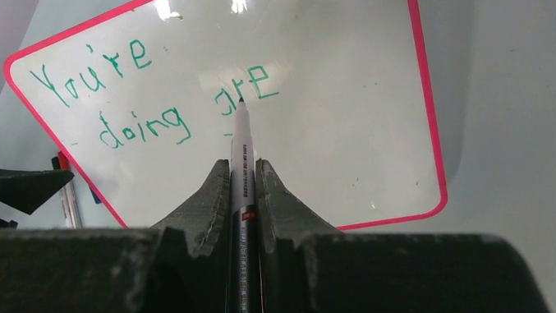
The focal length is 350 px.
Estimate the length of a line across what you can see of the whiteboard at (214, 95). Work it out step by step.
Actual size ≈ 35.5 cm
Opposite edges: (39, 122), (426, 63)
Size in the image = √((426 - 39)² + (122 - 63)²) = 391 px
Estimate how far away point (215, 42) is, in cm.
27.6
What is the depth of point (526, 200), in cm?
32.7
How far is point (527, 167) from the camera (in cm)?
33.2
